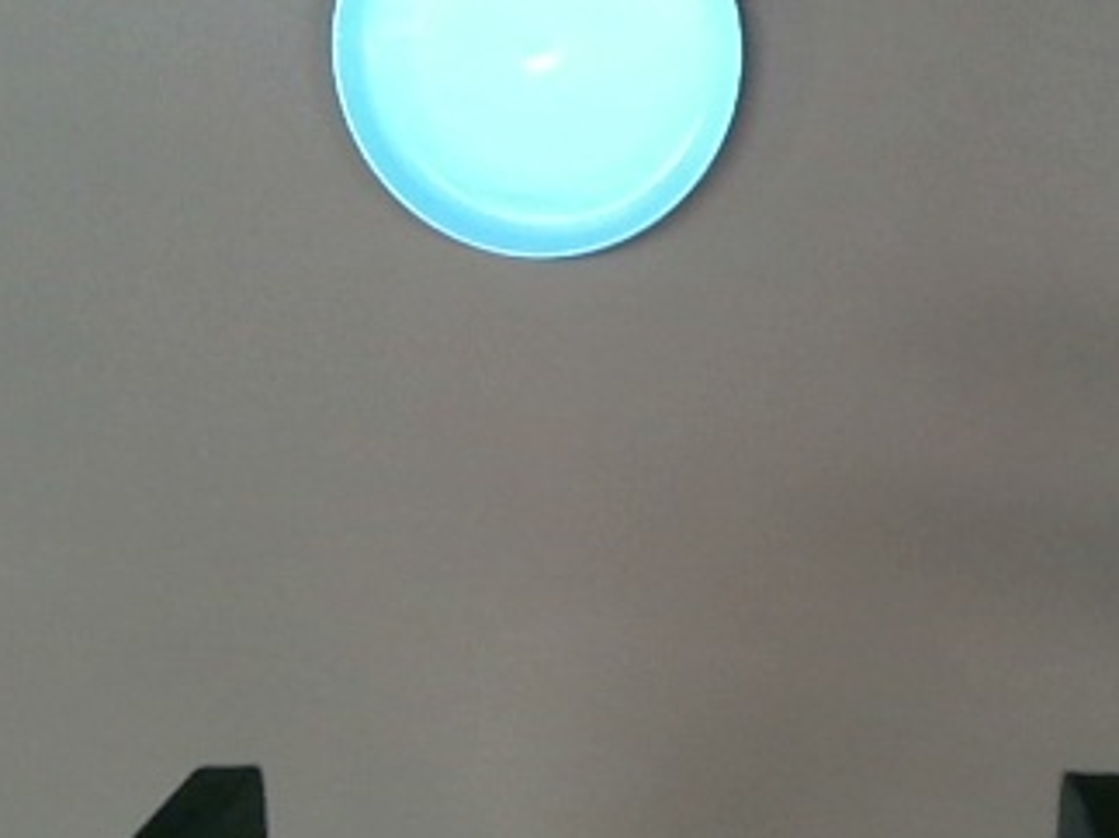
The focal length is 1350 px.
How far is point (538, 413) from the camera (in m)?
0.656
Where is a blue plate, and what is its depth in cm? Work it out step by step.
Pixel: (538, 29)
Edge pixels: (334, 50), (739, 50)
Size in pixels = 739 − 334 = 405 px
Actual size ≈ 18.5 cm
Distance = focal length × actual size / size in pixels = 1350 × 18.5 / 405 = 61.7 cm
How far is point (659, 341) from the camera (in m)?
0.648
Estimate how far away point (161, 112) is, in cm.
63.2
